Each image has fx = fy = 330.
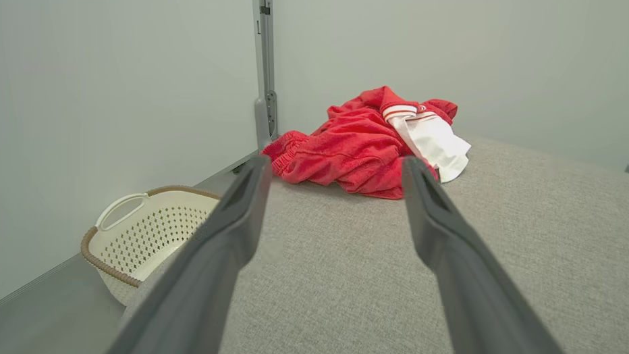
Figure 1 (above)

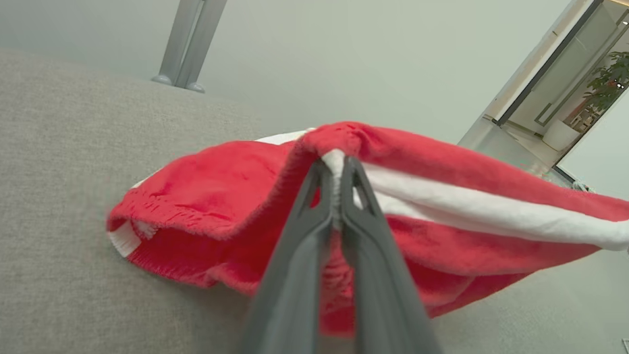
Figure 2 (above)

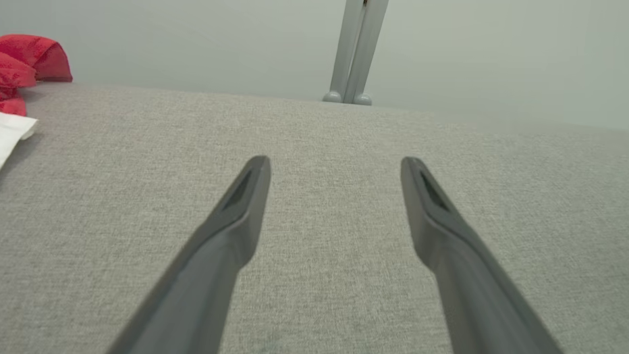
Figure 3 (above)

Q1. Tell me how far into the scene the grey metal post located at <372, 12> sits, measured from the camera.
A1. roughly 0.589m

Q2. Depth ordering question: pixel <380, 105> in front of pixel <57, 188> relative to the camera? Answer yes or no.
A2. no

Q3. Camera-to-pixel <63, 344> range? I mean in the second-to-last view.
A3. roughly 0.165m

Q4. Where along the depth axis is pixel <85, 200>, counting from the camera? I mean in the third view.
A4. roughly 0.214m

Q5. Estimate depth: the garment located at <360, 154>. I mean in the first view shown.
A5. roughly 0.351m

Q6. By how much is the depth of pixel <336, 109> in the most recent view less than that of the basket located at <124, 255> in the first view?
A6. 0.368m

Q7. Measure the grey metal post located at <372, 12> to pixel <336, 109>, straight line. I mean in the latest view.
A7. roughly 0.333m

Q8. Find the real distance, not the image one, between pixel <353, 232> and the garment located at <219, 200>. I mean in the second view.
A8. roughly 0.159m

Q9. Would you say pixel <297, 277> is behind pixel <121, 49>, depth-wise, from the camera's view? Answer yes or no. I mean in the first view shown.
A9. no

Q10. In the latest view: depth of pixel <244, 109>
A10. roughly 0.337m

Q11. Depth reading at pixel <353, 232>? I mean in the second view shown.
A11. roughly 0.079m

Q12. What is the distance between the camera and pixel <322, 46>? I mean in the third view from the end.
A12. roughly 0.925m

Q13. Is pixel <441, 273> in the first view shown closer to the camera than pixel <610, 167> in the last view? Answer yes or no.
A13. yes

